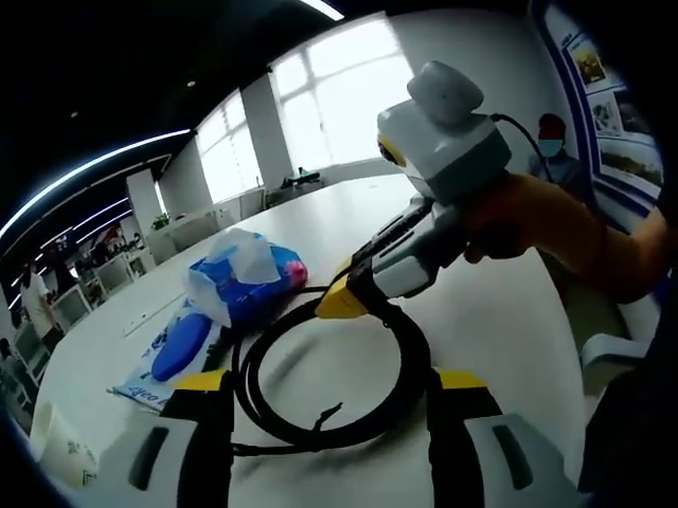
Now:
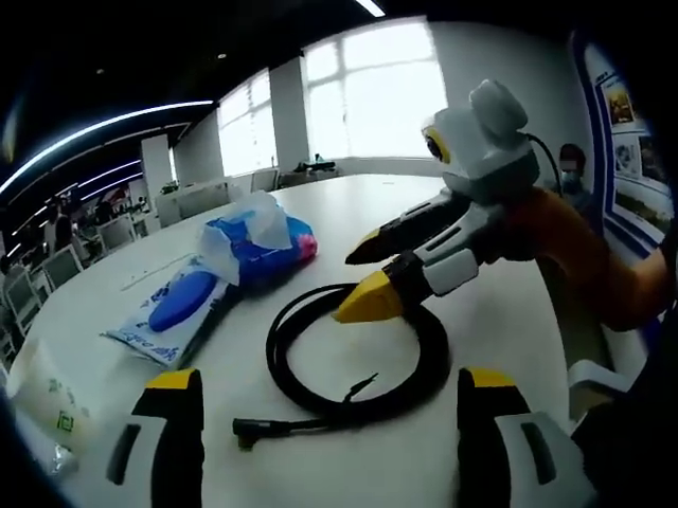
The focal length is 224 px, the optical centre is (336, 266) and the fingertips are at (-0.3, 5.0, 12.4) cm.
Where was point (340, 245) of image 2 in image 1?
[333, 261]
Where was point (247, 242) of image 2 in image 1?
[233, 280]
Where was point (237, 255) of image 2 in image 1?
[224, 297]
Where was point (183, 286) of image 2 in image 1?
[180, 331]
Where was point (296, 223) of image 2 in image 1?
[281, 252]
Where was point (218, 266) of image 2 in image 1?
[209, 308]
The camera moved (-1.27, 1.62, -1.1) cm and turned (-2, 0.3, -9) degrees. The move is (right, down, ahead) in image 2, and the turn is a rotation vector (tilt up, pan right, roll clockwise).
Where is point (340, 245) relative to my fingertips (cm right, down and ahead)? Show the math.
Match in image 1: (333, 261)
Lens distortion: small
With the camera's turn undone = (333, 261) rotated by (2, -0.3, 9) degrees = (333, 253)
Parallax in y = 253 - 245 = 8 px, too small to triangulate
Estimated depth ≈ 34.6 cm
Right of the camera = (x - centre x) × depth / focal length = (340 - 336) × 34.6 / 224 = 0.6 cm
Down from the camera = (y - centre y) × depth / focal length = (245 - 266) × 34.6 / 224 = -3.2 cm
From the fingertips = (right, down, depth) - fingertips = (0.6, -3.2, 34.6) - (-0.3, 5.0, 12.4) = (0.9, -8.2, 22.2) cm
Between the fingers? no
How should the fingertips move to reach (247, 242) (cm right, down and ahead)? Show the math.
Match in image 1: (233, 280)
Lens distortion: too large to triangulate
Estimated depth ≈ 22.4 cm
Right of the camera ≈ -9.4 cm
Down from the camera ≈ -2.6 cm
From the fingertips = (right, down, depth) - fingertips = (-9.4, -2.6, 22.4) - (-0.3, 5.0, 12.4) = (-9.1, -7.6, 10.0) cm
Between the fingers? no
